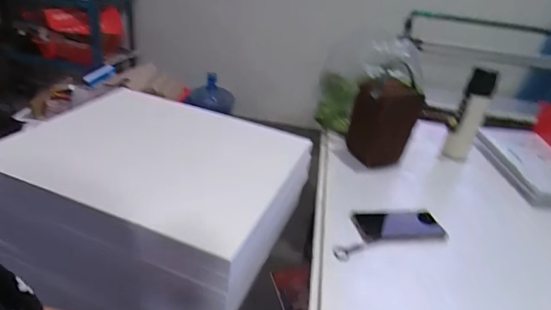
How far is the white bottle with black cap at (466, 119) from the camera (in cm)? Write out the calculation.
Edge pixels: (488, 69), (449, 157)
True size ≈ 24.8 cm
Size in the image = sqrt((488 - 449)^2 + (157 - 69)^2) = 96 px
Focal length ≈ 390 px
Depth = focal length * true size / size in the image = 390 * 24.8 / 96 = 100.8 cm
